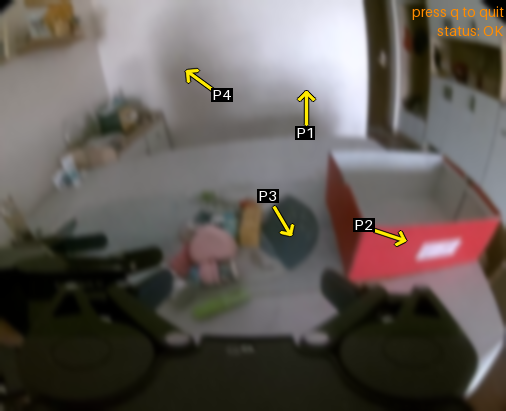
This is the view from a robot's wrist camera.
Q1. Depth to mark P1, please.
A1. About 112.1 cm from the camera.

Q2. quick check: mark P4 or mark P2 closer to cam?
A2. Mark P2 is the nearer one.

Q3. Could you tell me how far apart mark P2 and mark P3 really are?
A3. Estimated: 17.9 cm.

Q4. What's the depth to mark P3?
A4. Somewhere near 36.8 cm.

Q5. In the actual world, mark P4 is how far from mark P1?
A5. ~66.0 cm

